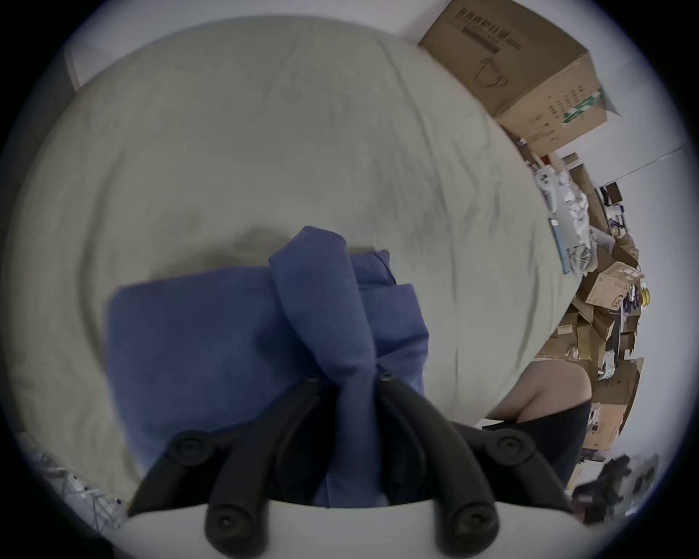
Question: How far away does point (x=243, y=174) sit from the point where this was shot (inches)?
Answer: 5.7

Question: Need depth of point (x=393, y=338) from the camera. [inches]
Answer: 5.2

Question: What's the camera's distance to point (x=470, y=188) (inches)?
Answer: 9.5

